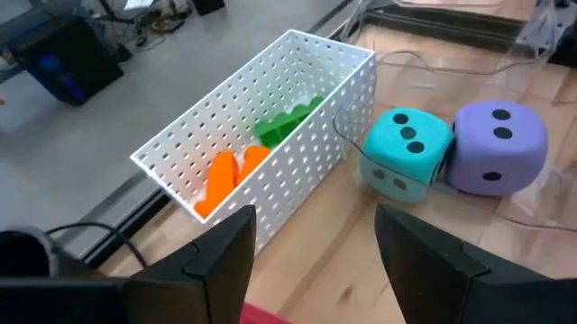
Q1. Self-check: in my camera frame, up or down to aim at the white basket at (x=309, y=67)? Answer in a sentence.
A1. Go up.

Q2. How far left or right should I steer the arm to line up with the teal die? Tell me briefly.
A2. Looks like 4.6 inches to the right.

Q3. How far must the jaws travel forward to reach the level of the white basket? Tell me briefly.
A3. Still 15.1 inches.

